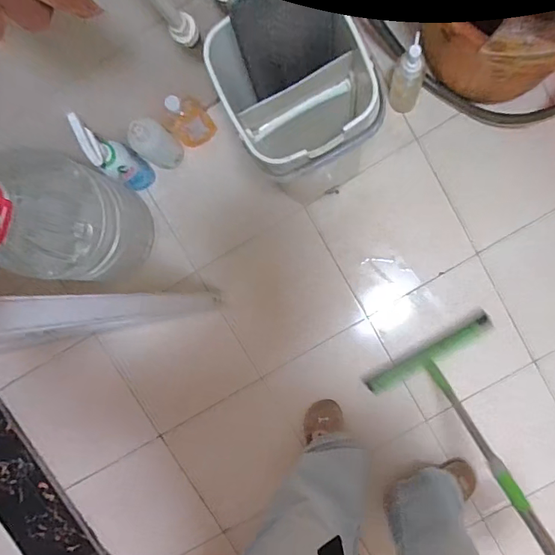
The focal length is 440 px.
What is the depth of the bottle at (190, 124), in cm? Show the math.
Endpoints: (166, 97), (209, 140)
True span ≈ 13.1 cm
Span in the image = sqrt((209 - 166)^2 + (140 - 97)^2) = 61 px
Distance from the camera = focal length * true span / span in the image = 440 * 13.1 / 61 = 94.5 cm
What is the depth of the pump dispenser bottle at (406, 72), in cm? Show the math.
Endpoints: (420, 32), (395, 111)
True span ≈ 17.0 cm
Span in the image = sqrt((420 - 395)^2 + (111 - 32)^2) = 83 px
Distance from the camera = focal length * true span / span in the image = 440 * 17.0 / 83 = 90.1 cm
